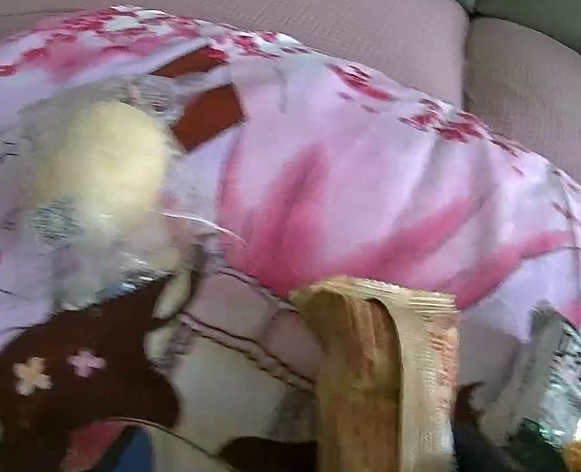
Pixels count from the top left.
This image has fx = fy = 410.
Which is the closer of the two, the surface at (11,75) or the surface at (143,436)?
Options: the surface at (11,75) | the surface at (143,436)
the surface at (143,436)
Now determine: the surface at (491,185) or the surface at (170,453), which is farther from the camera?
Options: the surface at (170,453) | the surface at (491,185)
the surface at (491,185)
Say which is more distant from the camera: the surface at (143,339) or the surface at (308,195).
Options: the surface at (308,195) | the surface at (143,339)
the surface at (308,195)
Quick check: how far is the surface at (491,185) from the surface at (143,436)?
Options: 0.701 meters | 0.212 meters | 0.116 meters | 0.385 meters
0.212 meters
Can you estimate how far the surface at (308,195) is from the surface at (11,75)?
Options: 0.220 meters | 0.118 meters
0.220 meters
